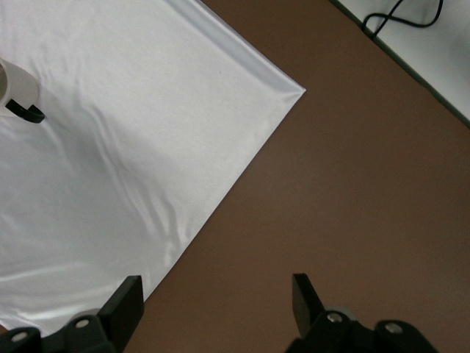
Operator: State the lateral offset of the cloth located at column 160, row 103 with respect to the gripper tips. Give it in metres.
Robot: left 0.127m
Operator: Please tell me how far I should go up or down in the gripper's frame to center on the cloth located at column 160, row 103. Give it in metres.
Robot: up 0.154m
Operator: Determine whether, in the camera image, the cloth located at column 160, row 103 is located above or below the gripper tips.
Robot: above
